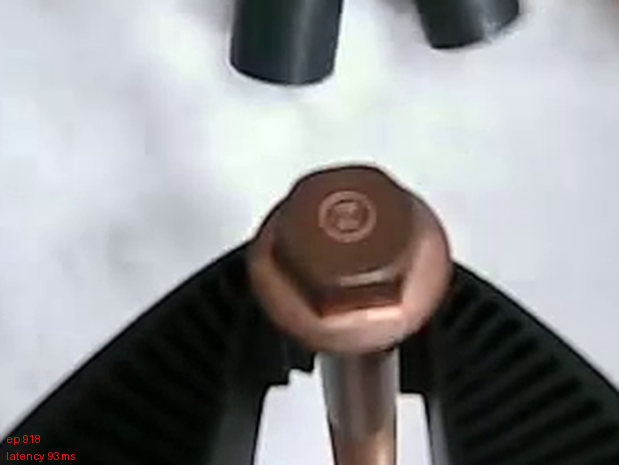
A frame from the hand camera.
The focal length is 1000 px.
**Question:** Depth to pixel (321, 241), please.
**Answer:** 11.3 cm

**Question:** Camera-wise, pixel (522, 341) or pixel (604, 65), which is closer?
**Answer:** pixel (522, 341)

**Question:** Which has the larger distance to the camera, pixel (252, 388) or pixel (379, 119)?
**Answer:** pixel (379, 119)

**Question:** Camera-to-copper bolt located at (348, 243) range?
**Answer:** 11.2 cm

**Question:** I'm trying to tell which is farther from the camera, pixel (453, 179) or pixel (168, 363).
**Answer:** pixel (453, 179)

